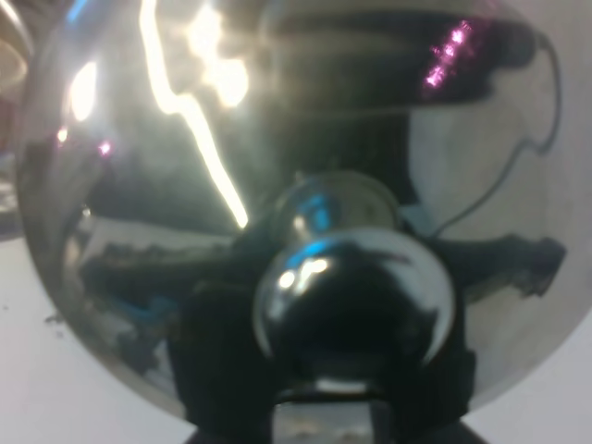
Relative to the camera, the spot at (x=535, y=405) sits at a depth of 0.239 m.
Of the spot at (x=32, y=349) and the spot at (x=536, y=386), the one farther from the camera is the spot at (x=536, y=386).
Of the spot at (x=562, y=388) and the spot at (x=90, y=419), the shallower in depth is the spot at (x=90, y=419).
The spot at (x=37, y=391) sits 0.203 m from the camera.
